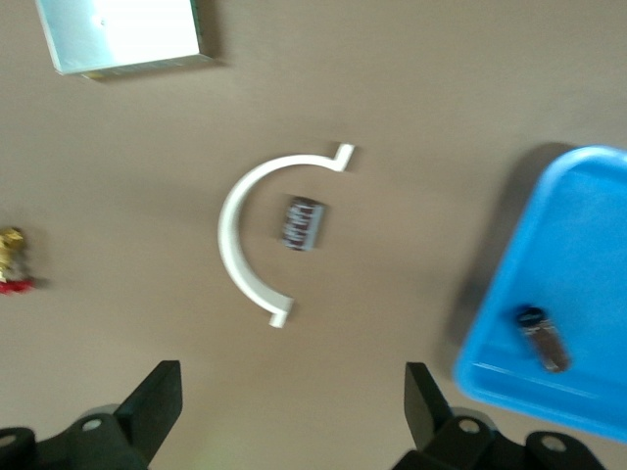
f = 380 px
Input: Someone told to hand over the left one of the white curved strip and the dark brown electrolytic capacitor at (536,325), as seen in this photo, gives the white curved strip. Was that wrong?
Output: no
Input: If the photo were rotated 180 degrees, would the white curved strip be to the left or right of the dark brown electrolytic capacitor?
Output: right
